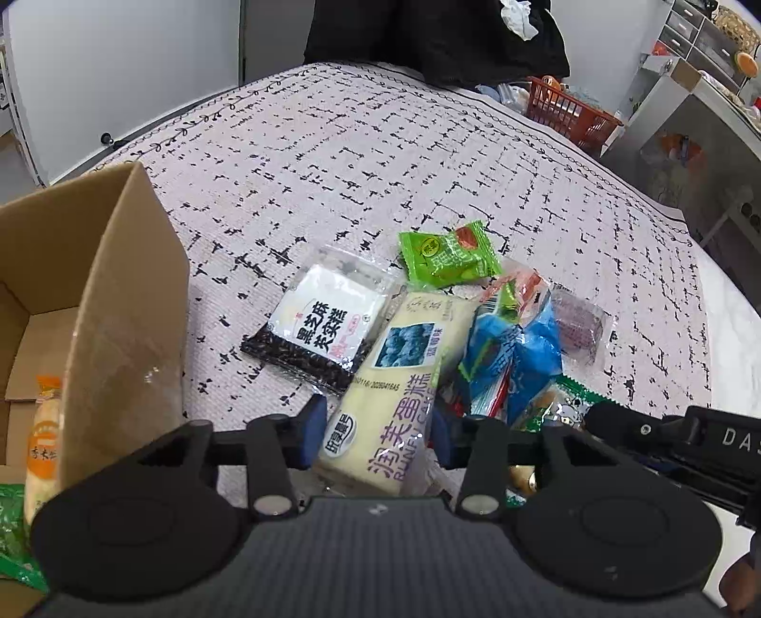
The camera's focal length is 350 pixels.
Input: Would a 1.9 cm slot accommodate the green packet near (440, 260) widthwise?
Output: no
Input: depth check: the orange basket vs the green packet near (440, 260), which is farther
Output: orange basket
Input: The patterned bedspread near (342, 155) — depth? Use centimetres.
Output: 30.0
